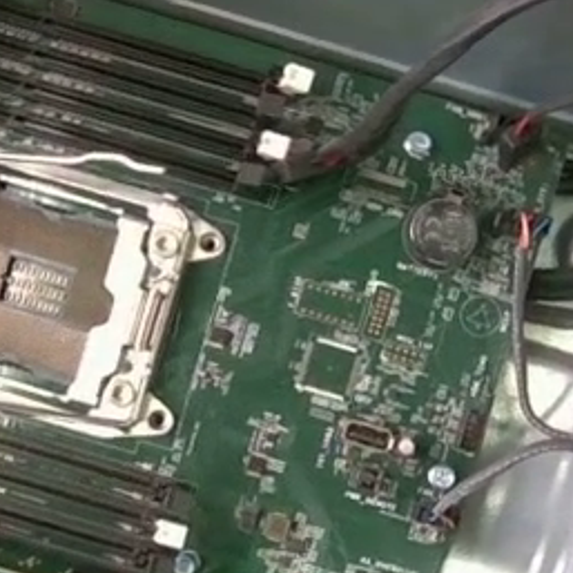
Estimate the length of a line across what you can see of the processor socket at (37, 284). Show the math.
True size ~ 7.9 cm
Edge pixels: (1, 408), (74, 158)
Size in pixels = sqrt((74 - 1)**2 + (408 - 158)**2) = 260 px
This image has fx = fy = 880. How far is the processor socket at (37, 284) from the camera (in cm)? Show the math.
Depth = focal length * true size / size in pixels = 880 * 7.9 / 260 = 26.7 cm
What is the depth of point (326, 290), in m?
0.27
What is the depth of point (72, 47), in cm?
26.5
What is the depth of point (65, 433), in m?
0.27
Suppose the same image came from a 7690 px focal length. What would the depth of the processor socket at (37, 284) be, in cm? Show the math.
Depth = focal length * true size / size in pixels = 7690 * 7.9 / 260 = 233.7 cm
